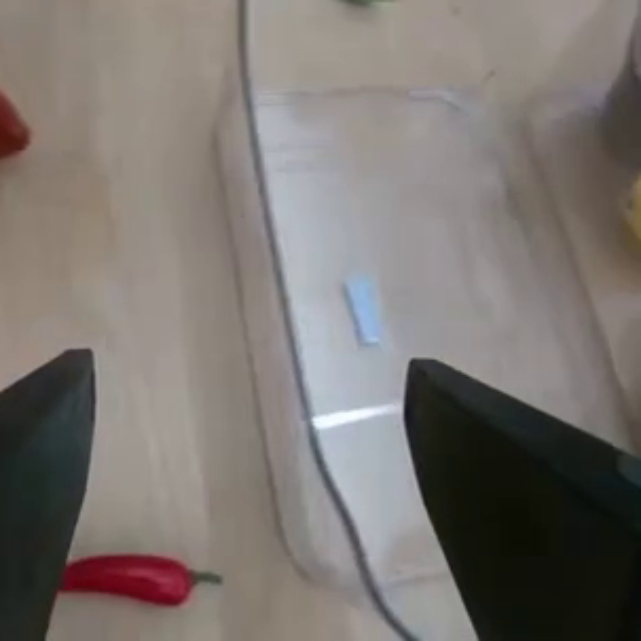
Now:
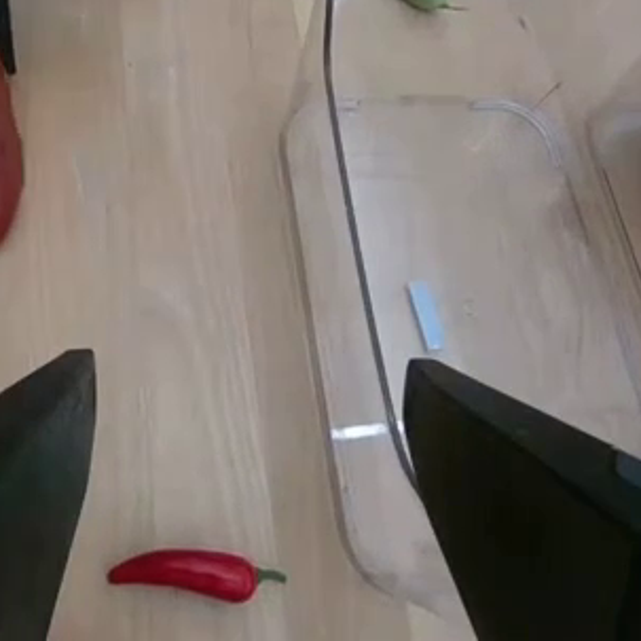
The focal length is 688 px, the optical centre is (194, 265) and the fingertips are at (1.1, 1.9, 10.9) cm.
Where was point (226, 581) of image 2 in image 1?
[161, 585]
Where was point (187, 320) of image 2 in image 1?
[120, 320]
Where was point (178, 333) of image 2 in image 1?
[112, 333]
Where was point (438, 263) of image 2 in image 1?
[375, 254]
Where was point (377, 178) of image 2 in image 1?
[315, 171]
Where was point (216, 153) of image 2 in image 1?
[148, 152]
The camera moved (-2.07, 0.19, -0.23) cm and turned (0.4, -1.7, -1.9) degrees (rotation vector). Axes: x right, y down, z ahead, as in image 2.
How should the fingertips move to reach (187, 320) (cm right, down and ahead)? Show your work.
Match in image 1: (120, 320)
Lens distortion: small
Corrected for the turn = (120, 320) rotated by (-0.4, 1.7, 1.9) degrees = (139, 323)
Parallax in x = 139 - 187 = -48 px
Pixels from centre = 139 - 194 = -55 px
Depth = (focal length * move right - pixels from centre * move ahead) / parallax = (688 * (-2.07) - (-55) * (-0.23)) / (-48) = (-1424.16 - 12.65) / (-48) = -1436.81 / (-48) = 29.9 cm
Right of the camera = (x - centre x) * depth / focal length = (187 - 194) * 29.9 / 688 = -0.3 cm
Down from the camera = (y - centre y) * depth / focal length = (320 - 265) * 29.9 / 688 = 2.4 cm
From the fingertips = (right, down, depth) - fingertips = (-0.3, 2.4, 29.9) - (1.1, 1.9, 10.9) = (-1.4, 0.5, 19.0) cm
Between the fingers? no
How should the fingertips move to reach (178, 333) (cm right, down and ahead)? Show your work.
Match in image 1: (112, 333)
Lens distortion: small
Corrected for the turn = (112, 333) rotated by (-0.4, 1.7, 1.9) degrees = (130, 335)
Parallax in x = 130 - 178 = -48 px
Pixels from centre = 130 - 194 = -64 px
Depth = (focal length * move right - pixels from centre * move ahead) / parallax = (688 * (-2.07) - (-64) * (-0.23)) / (-48) = (-1424.16 - 14.72) / (-48) = -1438.88 / (-48) = 30.0 cm
Right of the camera = (x - centre x) * depth / focal length = (178 - 194) * 30.0 / 688 = -0.7 cm
Down from the camera = (y - centre y) * depth / focal length = (333 - 265) * 30.0 / 688 = 3.0 cm
From the fingertips = (right, down, depth) - fingertips = (-0.7, 3.0, 30.0) - (1.1, 1.9, 10.9) = (-1.8, 1.1, 19.1) cm
Between the fingers? no
